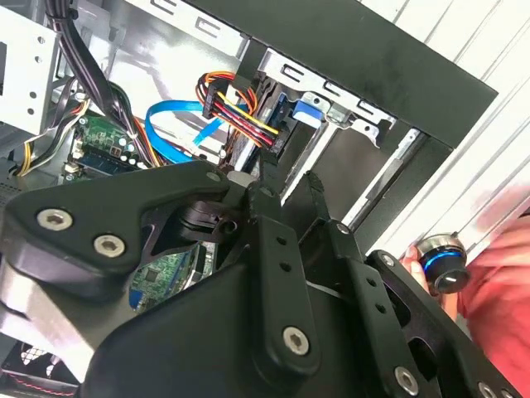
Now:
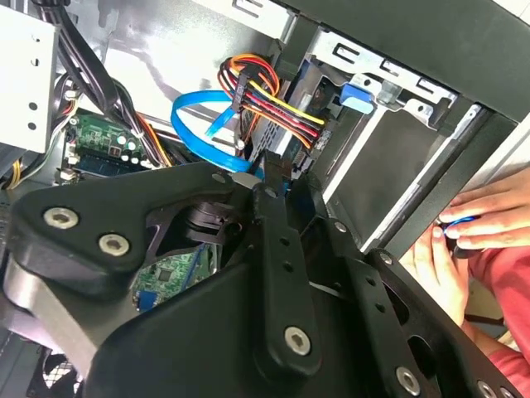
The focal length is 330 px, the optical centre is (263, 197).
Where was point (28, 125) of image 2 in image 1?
[28, 110]
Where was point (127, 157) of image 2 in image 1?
[126, 158]
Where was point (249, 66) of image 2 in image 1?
[220, 80]
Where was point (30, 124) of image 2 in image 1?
[29, 110]
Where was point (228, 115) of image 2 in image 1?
[214, 126]
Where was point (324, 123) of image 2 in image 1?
[278, 133]
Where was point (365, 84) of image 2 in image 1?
[315, 102]
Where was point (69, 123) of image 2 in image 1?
[78, 122]
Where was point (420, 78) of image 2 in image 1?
[359, 100]
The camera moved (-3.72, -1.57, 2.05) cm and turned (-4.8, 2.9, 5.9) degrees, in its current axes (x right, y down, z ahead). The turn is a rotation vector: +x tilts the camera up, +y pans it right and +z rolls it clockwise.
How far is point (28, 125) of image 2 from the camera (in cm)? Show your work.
In image 1: (28, 110)
Lens distortion: small
With the camera's turn undone = (28, 110) rotated by (4.8, -2.9, -5.9) degrees = (-14, 103)
Shift in x = -14 - 28 = -42 px
Pixels from centre = -14 - 263 = -277 px
Depth = (focal length × move right - pixels from centre × move ahead) / shift = (330 × (-3.72) - (-277) × 2.05) / (-42) = (-1227.6 - (-567.85)) / (-42) = -659.75 / (-42) = 15.7 cm
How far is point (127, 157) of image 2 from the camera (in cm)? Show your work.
In image 1: (126, 158)
Lens distortion: small
With the camera's turn undone = (126, 158) rotated by (4.8, -2.9, -5.9) degrees = (99, 144)
Shift in x = 99 - 127 = -28 px
Pixels from centre = 99 - 263 = -164 px
Depth = (focal length × move right - pixels from centre × move ahead) / shift = (330 × (-3.72) - (-164) × 2.05) / (-28) = (-1227.6 - (-336.2)) / (-28) = -891.4 / (-28) = 31.8 cm
